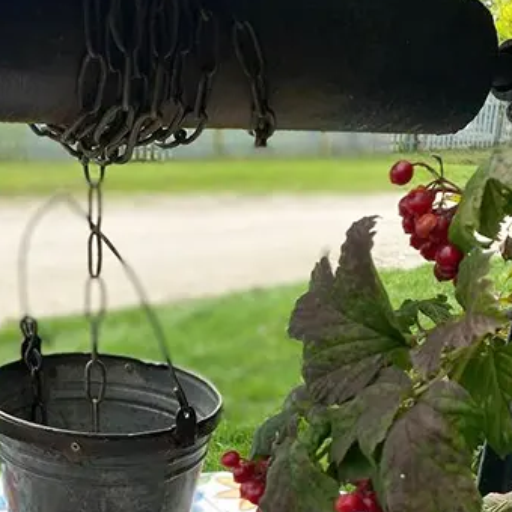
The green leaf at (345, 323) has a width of 0.07 m.
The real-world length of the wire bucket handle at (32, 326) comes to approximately 0.28 m.
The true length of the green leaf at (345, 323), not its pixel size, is 0.12 m.
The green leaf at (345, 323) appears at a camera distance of 0.94 m.
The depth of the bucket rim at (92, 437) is 1.42 m.
